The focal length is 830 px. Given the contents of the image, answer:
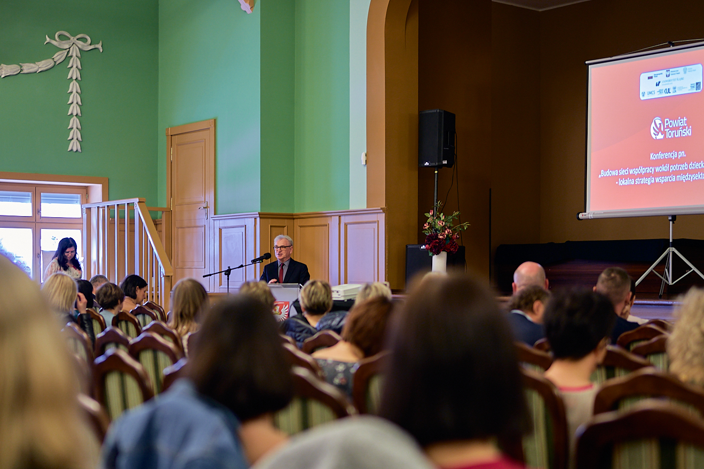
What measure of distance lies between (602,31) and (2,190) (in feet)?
27.7

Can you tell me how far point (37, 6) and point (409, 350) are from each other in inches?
413

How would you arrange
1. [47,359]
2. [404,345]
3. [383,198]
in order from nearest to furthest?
[47,359] → [404,345] → [383,198]

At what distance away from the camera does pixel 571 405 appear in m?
2.29

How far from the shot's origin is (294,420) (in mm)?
2212

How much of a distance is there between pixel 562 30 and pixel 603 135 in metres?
4.01

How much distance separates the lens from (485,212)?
399 inches

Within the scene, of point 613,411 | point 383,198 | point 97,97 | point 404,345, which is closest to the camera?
point 404,345

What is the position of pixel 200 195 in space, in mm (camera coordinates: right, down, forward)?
(-1899, -488, 10360)

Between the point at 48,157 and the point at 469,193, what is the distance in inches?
208

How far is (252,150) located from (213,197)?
99 cm

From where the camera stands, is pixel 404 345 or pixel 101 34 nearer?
pixel 404 345

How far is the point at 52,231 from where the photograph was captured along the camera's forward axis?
10807 mm

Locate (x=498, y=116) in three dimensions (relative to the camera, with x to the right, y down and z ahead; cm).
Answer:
(210, -171, 1230)

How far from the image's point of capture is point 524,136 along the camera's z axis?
41.3ft

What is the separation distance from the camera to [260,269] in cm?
937

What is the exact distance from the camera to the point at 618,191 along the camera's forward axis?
8821mm

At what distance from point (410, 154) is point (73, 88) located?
15.2 ft

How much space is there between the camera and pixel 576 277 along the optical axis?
10.4m

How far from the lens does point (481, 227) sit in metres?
10.1

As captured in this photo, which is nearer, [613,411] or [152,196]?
[613,411]

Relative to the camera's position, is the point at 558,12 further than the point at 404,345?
Yes

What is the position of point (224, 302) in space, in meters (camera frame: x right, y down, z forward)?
(-0.25, 0.13, 1.62)
